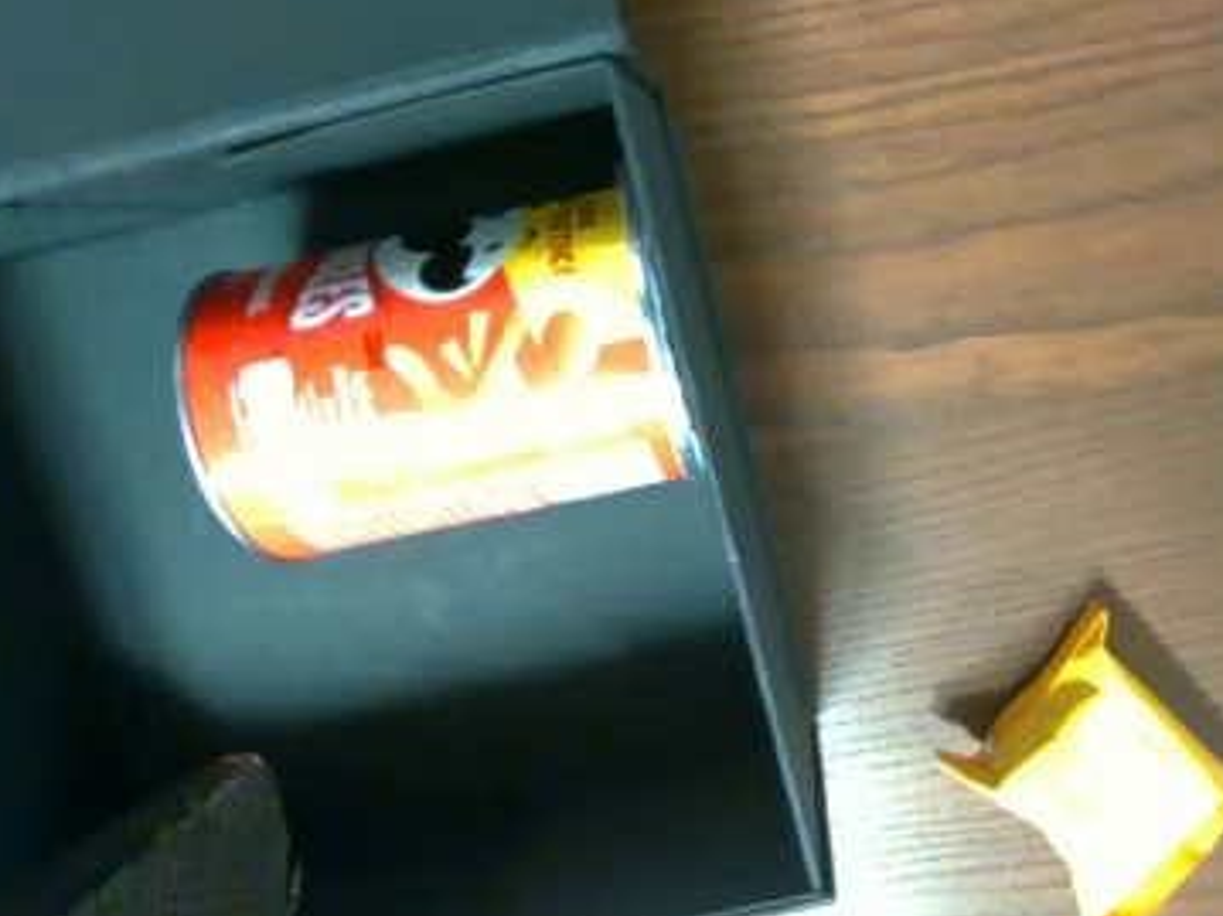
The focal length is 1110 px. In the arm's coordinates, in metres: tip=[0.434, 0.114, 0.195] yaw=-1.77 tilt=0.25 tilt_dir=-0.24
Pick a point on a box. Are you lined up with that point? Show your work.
Box: pixel (107, 59)
Spot straight below the gripper: (763, 427)
Error right in the image ~ -0.126 m
Error up in the image ~ 0.083 m
Image right, in the arm's axes = (cos(yaw), sin(yaw)) = (cos(-1.77), sin(-1.77)) = (-0.198, -0.980)
Image up, in the arm's axes = (-sin(yaw), cos(yaw)) = (0.980, -0.198)
Move = error right * image right + error up * image up = -0.126 * (-0.198, -0.980) + 0.083 * (0.980, -0.198) = (0.106, 0.107) m
Goal = tip + move = (0.434, 0.114) + (0.106, 0.107) = (0.540, 0.221) m
Length of the move = sqrt(0.106**2 + 0.107**2) = 0.151 m
Lined up (within 0.02 m)? 0.151 >= 0.02, so no
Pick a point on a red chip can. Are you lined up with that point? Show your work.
Red chip can: pixel (424, 383)
Spot straight below the gripper: (763, 427)
Error right in the image ~ -0.068 m
Error up in the image ~ 0.021 m
Image right, in the arm's axes = (cos(yaw), sin(yaw)) = (cos(-1.77), sin(-1.77)) = (-0.198, -0.980)
Image up, in the arm's axes = (-sin(yaw), cos(yaw)) = (0.980, -0.198)
Move = error right * image right + error up * image up = -0.068 * (-0.198, -0.980) + 0.021 * (0.980, -0.198) = (0.034, 0.062) m
Goal = tip + move = (0.434, 0.114) + (0.034, 0.062) = (0.468, 0.176) m
Length of the move = sqrt(0.034**2 + 0.062**2) = 0.071 m
Lined up (within 0.02 m)? 0.071 >= 0.02, so no
